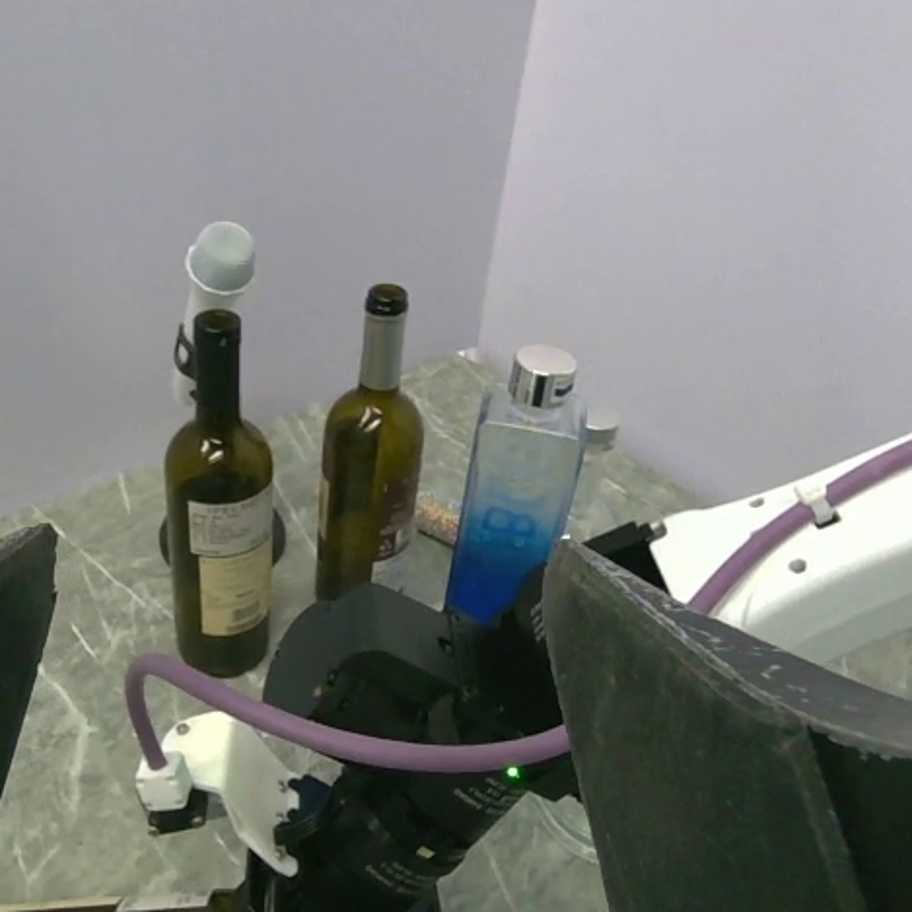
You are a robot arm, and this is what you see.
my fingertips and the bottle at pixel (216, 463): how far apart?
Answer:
406 mm
